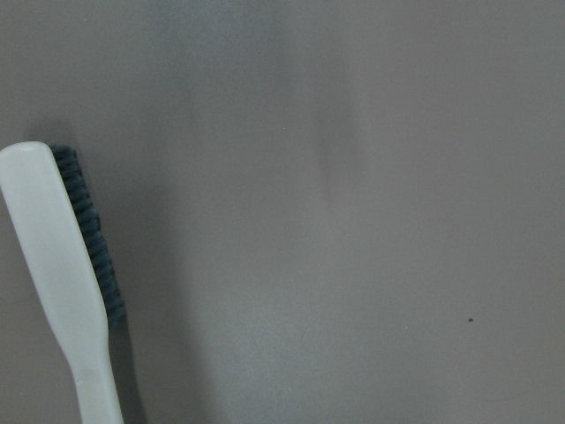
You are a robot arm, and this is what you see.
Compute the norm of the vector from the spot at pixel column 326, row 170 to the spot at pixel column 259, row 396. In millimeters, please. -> 195 mm or so.
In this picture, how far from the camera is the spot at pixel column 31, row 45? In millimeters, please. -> I'd estimate 313 mm.
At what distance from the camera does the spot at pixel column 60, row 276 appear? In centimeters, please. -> The depth is 27.3 cm.
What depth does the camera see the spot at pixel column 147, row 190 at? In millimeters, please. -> Close to 325 mm.
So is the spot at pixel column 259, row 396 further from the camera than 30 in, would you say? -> no
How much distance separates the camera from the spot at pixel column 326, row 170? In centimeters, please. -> About 33.6 cm from the camera.
